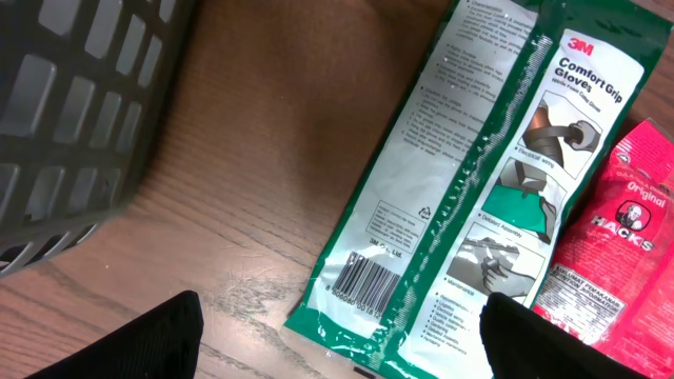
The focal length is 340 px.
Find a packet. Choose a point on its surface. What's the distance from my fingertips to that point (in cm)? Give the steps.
Where the fingertips would meet: pixel (336, 311), depth ≈ 9.5 cm
Packet: pixel (492, 148), depth ≈ 21.7 cm
Ahead = object depth − fingertip depth = 21.7 − 9.5 = 12.2 cm
Right of the fingertips ≈ 9.8 cm
Down from the fingertips ≈ -6.0 cm
Straight-line distance = √(ahead² + right² + down²) = √(12.2² + 9.8² + (-6.0)²) = 16.8 cm
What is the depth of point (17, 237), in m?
0.126
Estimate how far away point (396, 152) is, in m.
0.223
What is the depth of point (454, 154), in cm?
22.0
